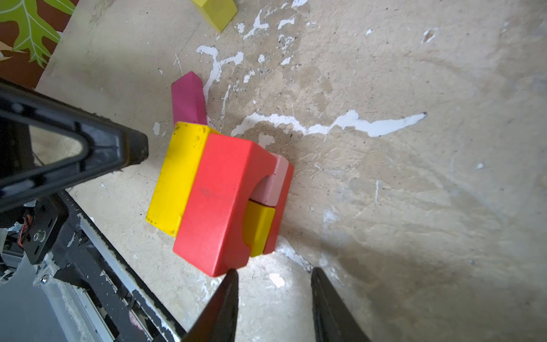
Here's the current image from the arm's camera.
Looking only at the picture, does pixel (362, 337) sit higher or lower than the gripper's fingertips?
lower

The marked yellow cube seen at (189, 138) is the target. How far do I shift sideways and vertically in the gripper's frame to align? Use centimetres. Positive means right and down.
(-4.5, -5.4)

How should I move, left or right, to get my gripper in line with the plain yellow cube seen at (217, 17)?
left

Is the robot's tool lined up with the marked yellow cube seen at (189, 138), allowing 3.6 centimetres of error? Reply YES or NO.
NO

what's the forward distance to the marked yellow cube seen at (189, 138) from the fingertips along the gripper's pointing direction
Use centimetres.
4.2

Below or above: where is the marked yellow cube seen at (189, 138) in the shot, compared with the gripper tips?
above

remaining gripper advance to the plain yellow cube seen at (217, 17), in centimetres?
18.3

